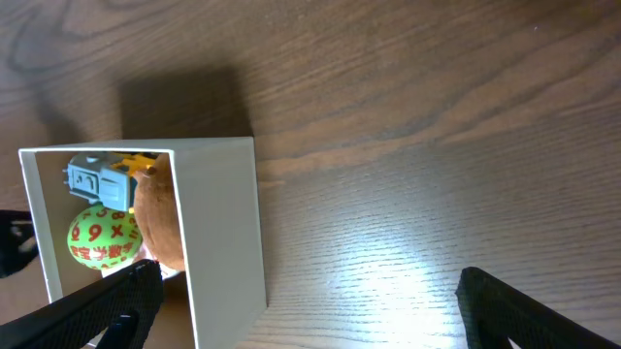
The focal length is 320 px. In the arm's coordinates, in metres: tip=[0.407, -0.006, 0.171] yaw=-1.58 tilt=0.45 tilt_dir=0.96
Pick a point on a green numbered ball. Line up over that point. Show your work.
Green numbered ball: pixel (104, 237)
Going straight down, the gripper lands at: (389, 178)
Gap right in the image ~ -0.245 m
Gap up in the image ~ -0.060 m
Image right, in the arm's axes = (cos(yaw), sin(yaw)) = (cos(-1.58), sin(-1.58)) = (-0.009, -1.000)
Image up, in the arm's axes = (-sin(yaw), cos(yaw)) = (1.000, -0.009)
Move = gap right * image right + gap up * image up = -0.245 * (-0.009, -1.000) + (-0.060) * (1.000, -0.009) = (-0.058, 0.246) m
Goal = tip + move = (0.407, -0.006) + (-0.058, 0.246) = (0.349, 0.240) m
Distance to move = sqrt((-0.058)**2 + 0.246**2) = 0.253 m
Lined up already (within 0.02 m)? 0.253 >= 0.02, so no
